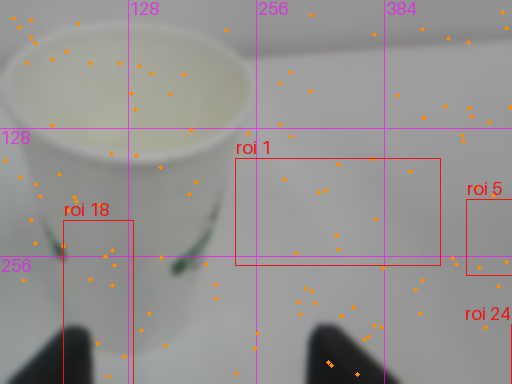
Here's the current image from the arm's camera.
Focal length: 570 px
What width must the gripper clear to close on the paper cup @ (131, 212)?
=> about 72 millimeters
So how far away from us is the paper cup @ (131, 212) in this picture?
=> about 177 millimeters
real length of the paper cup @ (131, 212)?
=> about 117 millimeters
